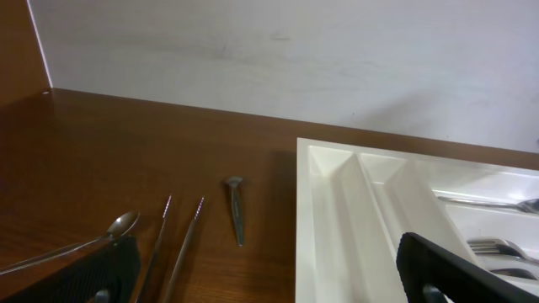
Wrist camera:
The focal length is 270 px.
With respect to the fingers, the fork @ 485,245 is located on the right.
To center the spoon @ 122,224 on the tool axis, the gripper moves 16.6 cm left and 13.5 cm down.
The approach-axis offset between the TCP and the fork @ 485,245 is 18.1 cm.
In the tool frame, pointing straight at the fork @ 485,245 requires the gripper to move down.
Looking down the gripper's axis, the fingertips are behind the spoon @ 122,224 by 16.7 cm.
